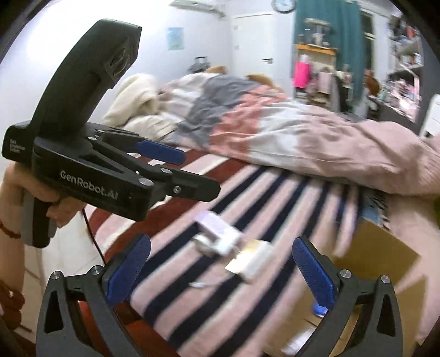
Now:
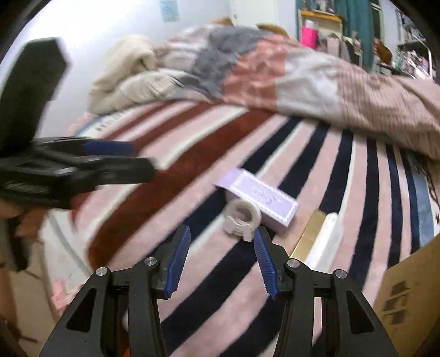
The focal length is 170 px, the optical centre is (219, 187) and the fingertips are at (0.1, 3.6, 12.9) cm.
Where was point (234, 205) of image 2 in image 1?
[202, 233]
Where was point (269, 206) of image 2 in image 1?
[221, 235]
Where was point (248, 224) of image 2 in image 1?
[208, 246]
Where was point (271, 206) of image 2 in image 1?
[222, 235]
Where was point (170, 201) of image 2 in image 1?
[166, 227]
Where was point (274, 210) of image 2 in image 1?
[224, 238]
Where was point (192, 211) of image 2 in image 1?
[178, 234]
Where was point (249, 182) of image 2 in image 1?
[211, 219]
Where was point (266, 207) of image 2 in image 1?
[219, 235]
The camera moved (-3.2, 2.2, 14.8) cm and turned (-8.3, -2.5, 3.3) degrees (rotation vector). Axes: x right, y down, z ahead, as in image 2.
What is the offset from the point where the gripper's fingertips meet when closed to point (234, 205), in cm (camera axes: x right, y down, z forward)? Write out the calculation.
In image 1: (202, 233)
Lens distortion: small
With the camera's turn undone = (202, 233) rotated by (8.3, 2.5, -3.3) degrees = (212, 208)
Parallax in x = 212 - 234 = -22 px
Pixels from centre = 212 - 219 = -7 px
Depth = (focal length · move right - pixels from centre · move ahead) / parallax = (170 · (-3.2) - (-7) · 14.8) / (-22) = (-544 - (-103.6)) / (-22) = -440.4 / (-22) = 20.0 cm
Right of the camera = (x - centre x) · depth / focal length = (234 - 219) · 20.0 / 170 = 1.8 cm
Down from the camera = (y - centre y) · depth / focal length = (205 - 187) · 20.0 / 170 = 2.1 cm
Offset = (right, down, depth) - fingertips = (1.8, 2.1, 20.0) - (0.1, 3.6, 12.9) = (1.7, -1.5, 7.1) cm
Between the fingers? no
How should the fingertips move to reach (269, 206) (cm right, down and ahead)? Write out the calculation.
In image 1: (221, 235)
Lens distortion: small
With the camera's turn undone = (221, 235) rotated by (8.3, 2.5, -3.3) degrees = (230, 209)
Parallax in x = 230 - 269 = -39 px
Pixels from centre = 230 - 219 = 11 px
Depth = (focal length · move right - pixels from centre · move ahead) / parallax = (170 · (-3.2) - 11 · 14.8) / (-39) = (-544 - 162.8) / (-39) = -706.8 / (-39) = 18.1 cm
Right of the camera ≈ 5.6 cm
Down from the camera ≈ 2.1 cm
Offset = (right, down, depth) - fingertips = (5.6, 2.1, 18.1) - (0.1, 3.6, 12.9) = (5.5, -1.5, 5.2) cm
Between the fingers? no
